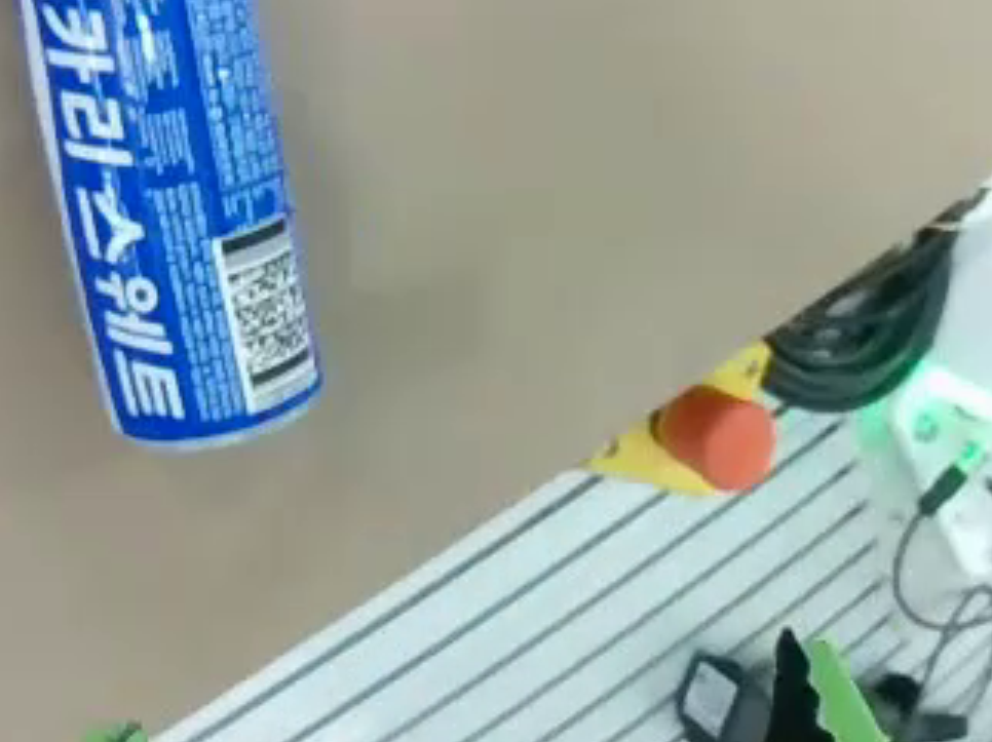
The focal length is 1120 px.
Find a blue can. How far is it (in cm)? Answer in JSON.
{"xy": [149, 78], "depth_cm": 21.9}
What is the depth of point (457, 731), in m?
0.540
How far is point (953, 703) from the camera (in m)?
0.683
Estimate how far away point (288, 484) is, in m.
0.314
